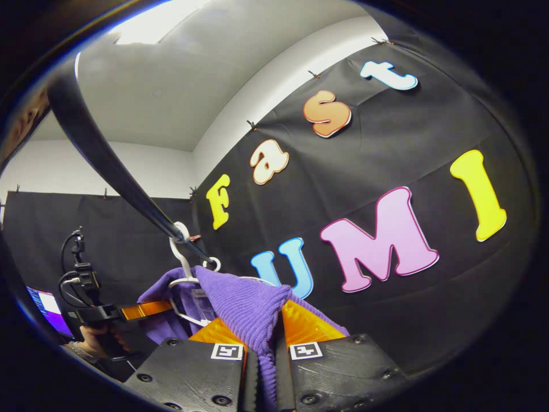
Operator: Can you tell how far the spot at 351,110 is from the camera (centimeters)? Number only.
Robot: 57.9
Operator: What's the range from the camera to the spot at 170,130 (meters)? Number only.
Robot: 1.853
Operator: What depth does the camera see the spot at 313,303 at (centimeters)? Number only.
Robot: 60.8
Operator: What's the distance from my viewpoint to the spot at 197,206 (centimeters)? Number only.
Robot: 126.8
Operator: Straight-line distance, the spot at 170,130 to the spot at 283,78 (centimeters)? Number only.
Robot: 152.3
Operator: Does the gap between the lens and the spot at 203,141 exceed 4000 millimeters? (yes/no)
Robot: No
